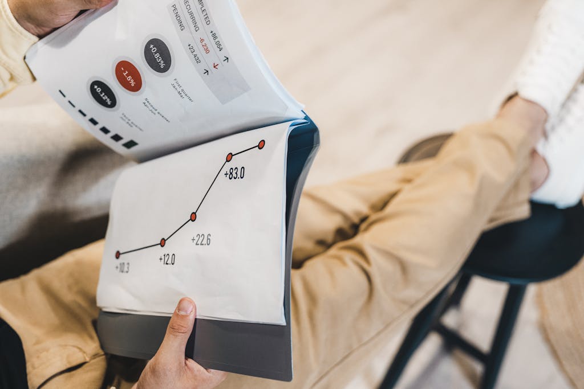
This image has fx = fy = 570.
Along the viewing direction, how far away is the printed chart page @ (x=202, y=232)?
About 61.7 centimetres.
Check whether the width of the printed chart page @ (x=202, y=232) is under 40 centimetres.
yes
